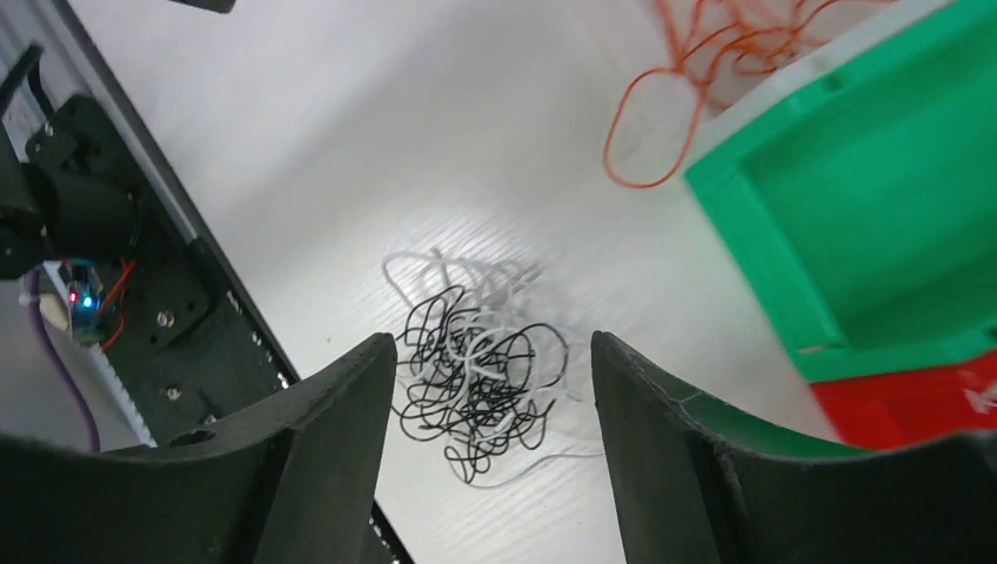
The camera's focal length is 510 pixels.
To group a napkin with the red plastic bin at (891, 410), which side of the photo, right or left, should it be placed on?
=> right
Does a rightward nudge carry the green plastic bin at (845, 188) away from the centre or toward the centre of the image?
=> away from the centre
